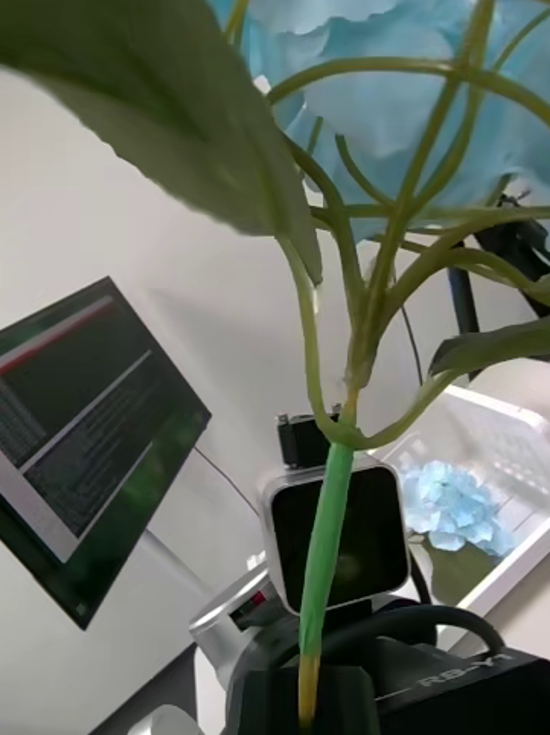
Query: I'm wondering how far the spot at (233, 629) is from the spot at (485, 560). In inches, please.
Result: about 17.0 inches
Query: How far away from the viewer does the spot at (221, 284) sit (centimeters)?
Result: about 204.7 centimeters
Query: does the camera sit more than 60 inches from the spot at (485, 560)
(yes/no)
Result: no
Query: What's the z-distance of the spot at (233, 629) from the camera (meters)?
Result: about 0.294 meters
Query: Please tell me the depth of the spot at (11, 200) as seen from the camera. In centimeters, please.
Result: about 191.2 centimeters
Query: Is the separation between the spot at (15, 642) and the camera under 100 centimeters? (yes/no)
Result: no
